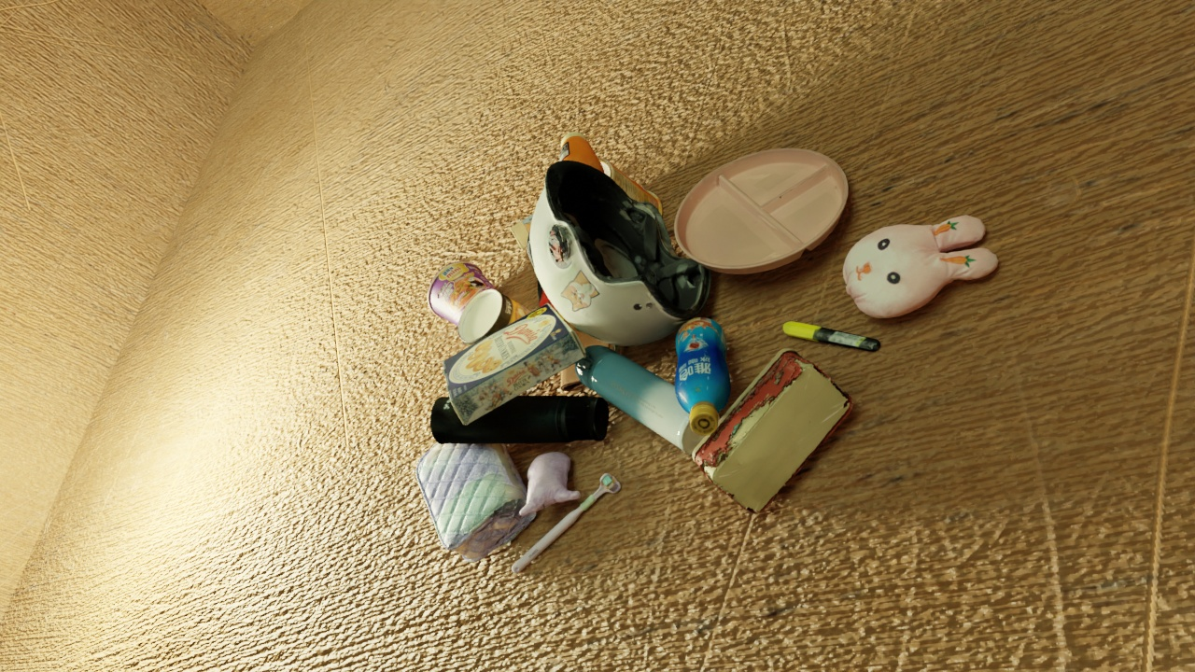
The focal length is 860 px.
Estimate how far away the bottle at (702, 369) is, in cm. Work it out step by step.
Edges: (702, 317), (702, 435)
Real span across the view: about 13.8 cm
Span in pixels = 435 - 317 = 118 px
Distance from the camera = focal length * real span / span in pixels = 860 * 13.8 / 118 = 100.6 cm
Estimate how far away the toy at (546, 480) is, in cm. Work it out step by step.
Edges: (519, 511), (580, 494)
Real span across the view: about 8.5 cm
Span in pixels = sqrt((580 - 519)^2 + (511 - 494)^2) = 63 px
Distance from the camera = focal length * real span / span in pixels = 860 * 8.5 / 63 = 116.0 cm
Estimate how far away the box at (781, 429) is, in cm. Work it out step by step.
Edges: (824, 373), (719, 488)
Real span across the view: about 16.9 cm
Span in pixels = sqrt((824 - 719)^2 + (488 - 373)^2) = 156 px
Distance from the camera = focal length * real span / span in pixels = 860 * 16.9 / 156 = 93.2 cm
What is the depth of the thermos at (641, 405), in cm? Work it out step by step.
Edges: (580, 360), (702, 440)
Real span across the view: about 18.6 cm
Span in pixels = sqrt((702 - 580)^2 + (440 - 360)^2) = 146 px
Distance from the camera = focal length * real span / span in pixels = 860 * 18.6 / 146 = 109.6 cm
